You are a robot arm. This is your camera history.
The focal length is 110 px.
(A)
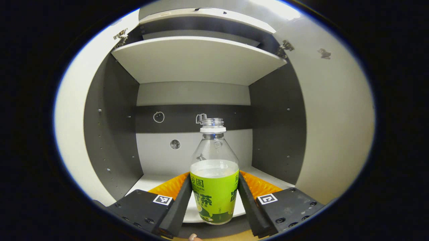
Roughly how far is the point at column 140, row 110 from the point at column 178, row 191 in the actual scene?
approx. 0.393 metres

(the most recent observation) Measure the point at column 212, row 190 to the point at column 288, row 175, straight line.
approx. 0.300 metres

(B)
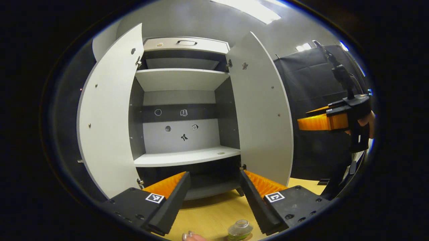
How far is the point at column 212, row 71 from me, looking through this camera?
approx. 0.501 metres

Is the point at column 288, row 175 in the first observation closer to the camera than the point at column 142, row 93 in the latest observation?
yes

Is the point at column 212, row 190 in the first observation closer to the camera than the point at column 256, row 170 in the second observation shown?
yes

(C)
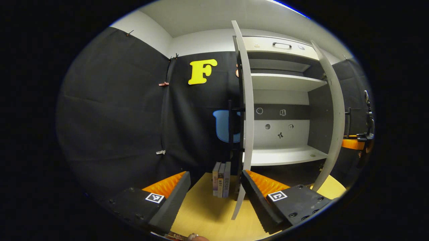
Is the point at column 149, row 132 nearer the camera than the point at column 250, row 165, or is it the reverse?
the point at column 250, row 165

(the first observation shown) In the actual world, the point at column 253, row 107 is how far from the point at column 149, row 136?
approx. 0.455 metres

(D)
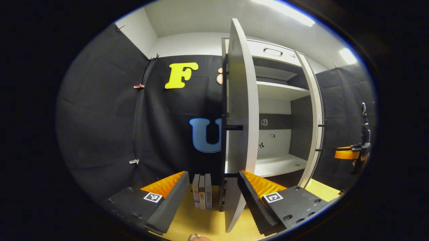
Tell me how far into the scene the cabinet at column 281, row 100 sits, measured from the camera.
approx. 0.658 metres

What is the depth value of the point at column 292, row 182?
approx. 0.471 metres

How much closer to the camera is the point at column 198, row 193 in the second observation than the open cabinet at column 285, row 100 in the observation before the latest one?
0.227 metres

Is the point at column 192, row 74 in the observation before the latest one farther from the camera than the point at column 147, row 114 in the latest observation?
yes

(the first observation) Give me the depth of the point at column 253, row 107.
approx. 0.456 metres

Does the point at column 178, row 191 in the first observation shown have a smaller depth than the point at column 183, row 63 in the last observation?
yes

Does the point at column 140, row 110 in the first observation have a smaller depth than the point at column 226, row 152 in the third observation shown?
yes

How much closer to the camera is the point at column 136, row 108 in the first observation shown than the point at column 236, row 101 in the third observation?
0.524 metres

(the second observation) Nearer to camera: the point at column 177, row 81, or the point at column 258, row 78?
the point at column 258, row 78

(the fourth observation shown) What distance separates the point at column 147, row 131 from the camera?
approx. 0.714 metres

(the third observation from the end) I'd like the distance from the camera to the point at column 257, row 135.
approx. 0.374 metres

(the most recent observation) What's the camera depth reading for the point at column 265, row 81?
approx. 0.658 metres

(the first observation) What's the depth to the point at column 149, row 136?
approx. 0.358 metres

